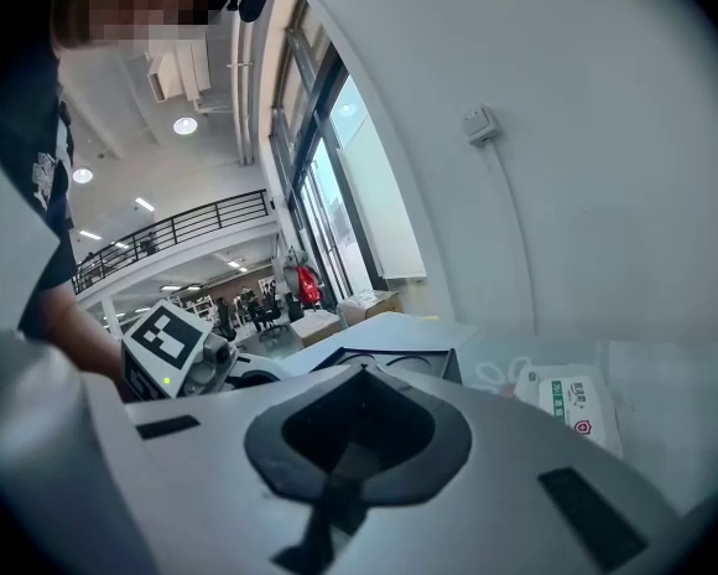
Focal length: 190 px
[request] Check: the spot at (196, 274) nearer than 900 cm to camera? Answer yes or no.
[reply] Yes
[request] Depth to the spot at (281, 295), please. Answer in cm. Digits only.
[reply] 415.6
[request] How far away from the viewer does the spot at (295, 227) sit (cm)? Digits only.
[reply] 378.6
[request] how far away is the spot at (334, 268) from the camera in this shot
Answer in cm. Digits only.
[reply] 254.8
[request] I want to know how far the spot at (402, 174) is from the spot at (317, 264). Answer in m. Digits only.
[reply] 2.737
